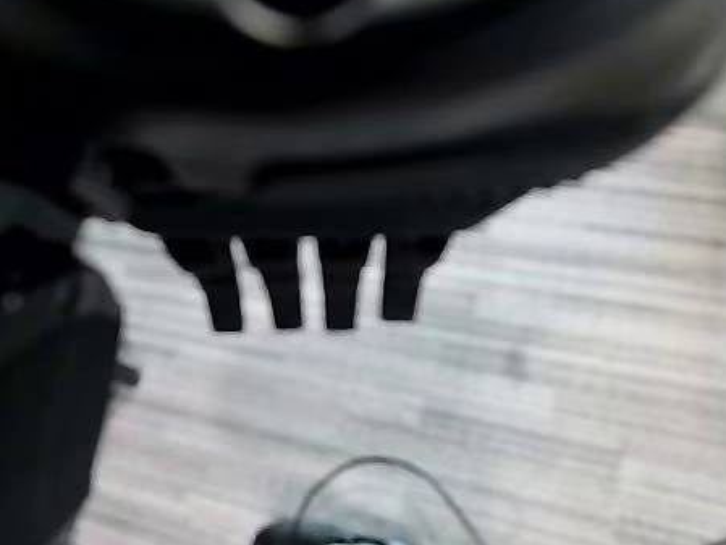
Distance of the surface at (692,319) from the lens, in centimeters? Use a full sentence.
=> The camera sees the surface at (692,319) at a depth of 55.1 centimeters.
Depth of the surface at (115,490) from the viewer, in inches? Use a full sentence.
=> The surface at (115,490) has a depth from the camera of 22.4 inches.
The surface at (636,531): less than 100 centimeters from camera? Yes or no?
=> Yes
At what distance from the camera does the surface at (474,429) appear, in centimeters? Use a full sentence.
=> Along the camera's viewing axis, the surface at (474,429) is 53.7 centimeters out.
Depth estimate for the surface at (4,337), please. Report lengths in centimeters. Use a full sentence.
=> The surface at (4,337) appears at a camera distance of 7.2 centimeters.
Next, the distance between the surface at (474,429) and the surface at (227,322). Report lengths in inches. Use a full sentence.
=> The surface at (227,322) lies at a distance from the surface at (474,429) of about 18.1 inches.
